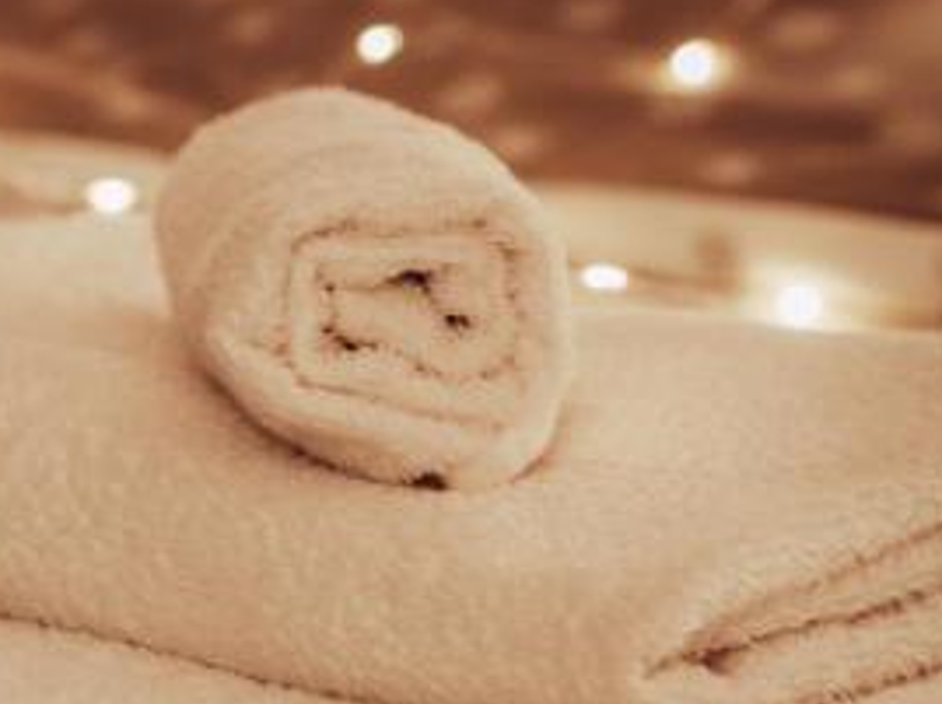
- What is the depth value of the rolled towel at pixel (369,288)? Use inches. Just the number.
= 31.6
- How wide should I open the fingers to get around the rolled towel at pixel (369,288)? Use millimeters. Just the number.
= 91
